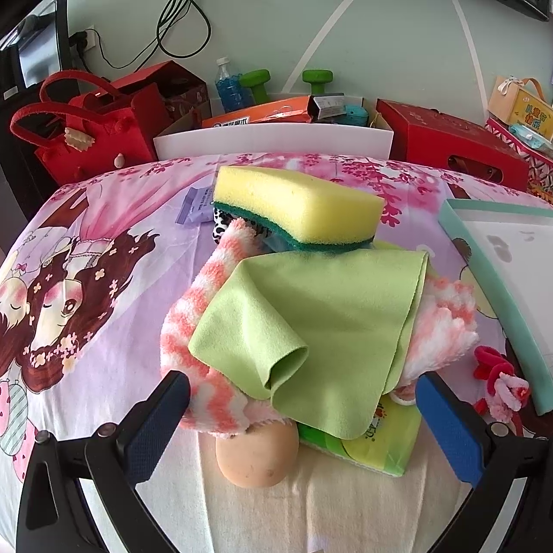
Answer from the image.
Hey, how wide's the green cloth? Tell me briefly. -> To fit around the green cloth, the fingers should spread 9.2 centimetres.
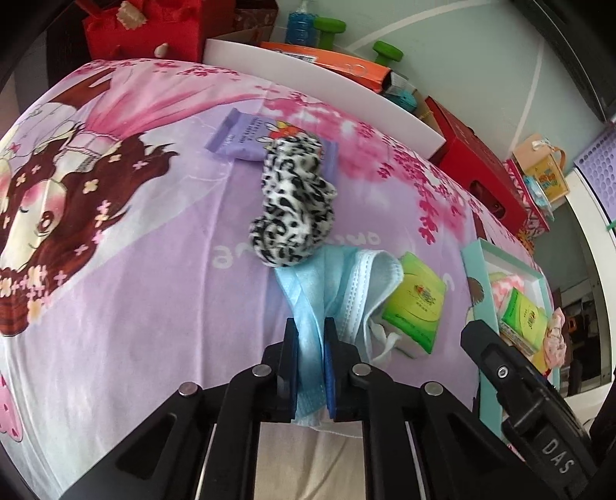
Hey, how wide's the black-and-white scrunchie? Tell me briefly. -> To fit around the black-and-white scrunchie, the fingers should spread 3.7 centimetres.
